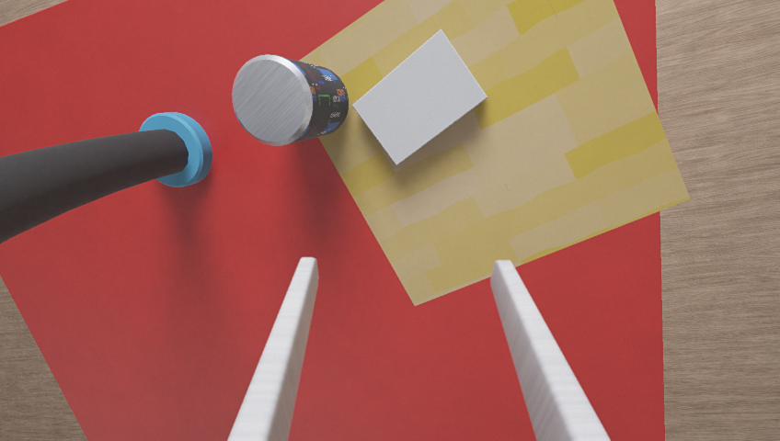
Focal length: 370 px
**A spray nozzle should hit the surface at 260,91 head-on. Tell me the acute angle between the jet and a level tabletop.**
~90°.

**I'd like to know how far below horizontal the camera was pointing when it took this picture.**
~69°.

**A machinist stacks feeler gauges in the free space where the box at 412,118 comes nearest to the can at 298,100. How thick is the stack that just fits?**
~0.4 inches.

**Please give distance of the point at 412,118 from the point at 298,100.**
~4.7 inches.

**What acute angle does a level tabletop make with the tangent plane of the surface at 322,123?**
~90°.

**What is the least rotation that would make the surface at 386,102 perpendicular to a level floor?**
~90°.

